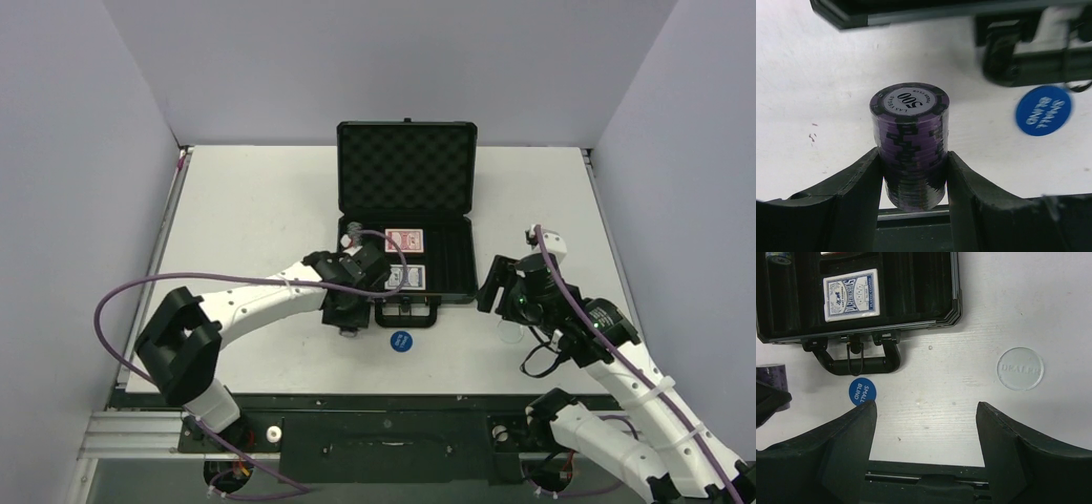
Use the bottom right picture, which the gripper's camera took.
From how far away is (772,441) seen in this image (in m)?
0.445

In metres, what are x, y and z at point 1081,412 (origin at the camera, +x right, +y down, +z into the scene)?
(0.198, 0.043, 0.277)

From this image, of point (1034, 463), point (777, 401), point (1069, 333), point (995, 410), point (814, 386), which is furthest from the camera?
point (814, 386)

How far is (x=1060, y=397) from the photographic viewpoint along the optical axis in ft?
0.930

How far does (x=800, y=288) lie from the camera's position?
0.362m

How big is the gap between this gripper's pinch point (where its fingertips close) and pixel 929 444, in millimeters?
212

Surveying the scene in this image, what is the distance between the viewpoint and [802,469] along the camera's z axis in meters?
0.063

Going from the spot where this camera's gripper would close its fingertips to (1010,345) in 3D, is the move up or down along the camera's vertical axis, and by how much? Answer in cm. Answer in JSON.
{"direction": "up", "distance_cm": 6.1}

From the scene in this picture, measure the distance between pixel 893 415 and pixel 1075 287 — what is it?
0.300 meters

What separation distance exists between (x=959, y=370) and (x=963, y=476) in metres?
0.156

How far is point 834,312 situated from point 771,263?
140 mm

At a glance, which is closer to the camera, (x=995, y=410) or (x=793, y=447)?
(x=793, y=447)

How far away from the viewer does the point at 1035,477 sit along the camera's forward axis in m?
0.066

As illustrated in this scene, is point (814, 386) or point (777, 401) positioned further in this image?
point (814, 386)

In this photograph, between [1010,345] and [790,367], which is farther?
[790,367]

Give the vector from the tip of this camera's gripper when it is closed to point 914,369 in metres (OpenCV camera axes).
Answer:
(-0.014, -0.031, 0.192)

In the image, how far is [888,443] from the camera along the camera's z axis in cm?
36.6

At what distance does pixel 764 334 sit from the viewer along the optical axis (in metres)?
0.360

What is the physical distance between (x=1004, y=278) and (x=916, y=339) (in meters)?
0.143

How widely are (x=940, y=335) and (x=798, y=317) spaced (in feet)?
0.745

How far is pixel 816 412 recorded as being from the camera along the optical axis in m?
0.405

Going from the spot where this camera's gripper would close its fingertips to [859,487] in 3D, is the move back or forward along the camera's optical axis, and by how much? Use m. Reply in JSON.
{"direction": "back", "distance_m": 0.034}

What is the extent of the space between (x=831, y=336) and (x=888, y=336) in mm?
85

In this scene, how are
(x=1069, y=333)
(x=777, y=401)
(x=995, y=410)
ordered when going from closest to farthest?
(x=995, y=410) < (x=1069, y=333) < (x=777, y=401)

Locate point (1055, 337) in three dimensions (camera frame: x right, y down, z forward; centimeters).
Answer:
(16.5, -5.1, 28.0)

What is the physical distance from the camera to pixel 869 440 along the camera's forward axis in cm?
13.0

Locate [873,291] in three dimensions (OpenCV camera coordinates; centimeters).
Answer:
(-7.1, -12.3, 32.2)
